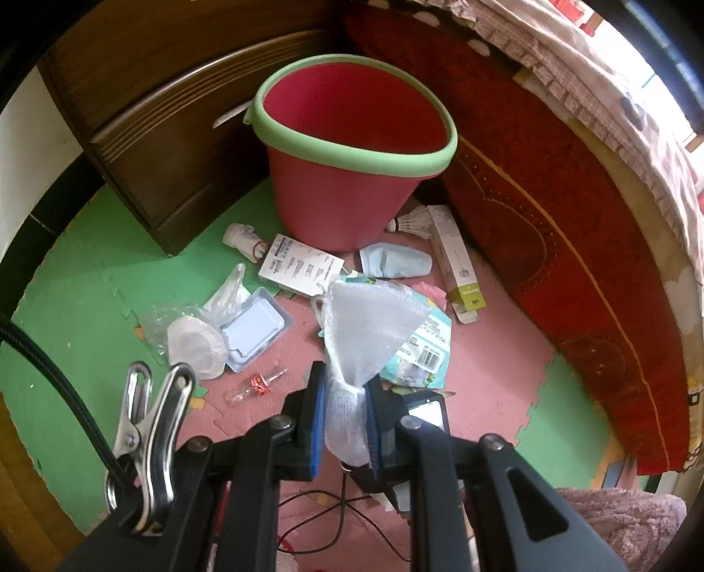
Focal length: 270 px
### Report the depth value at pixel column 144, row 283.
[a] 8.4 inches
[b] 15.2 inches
b

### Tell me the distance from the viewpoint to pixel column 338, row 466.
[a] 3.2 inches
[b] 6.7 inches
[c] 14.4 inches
c

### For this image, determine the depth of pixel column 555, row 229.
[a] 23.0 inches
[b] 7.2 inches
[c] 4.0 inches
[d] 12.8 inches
d

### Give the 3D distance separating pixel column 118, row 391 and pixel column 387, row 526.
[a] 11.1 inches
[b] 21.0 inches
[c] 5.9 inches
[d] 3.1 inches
b

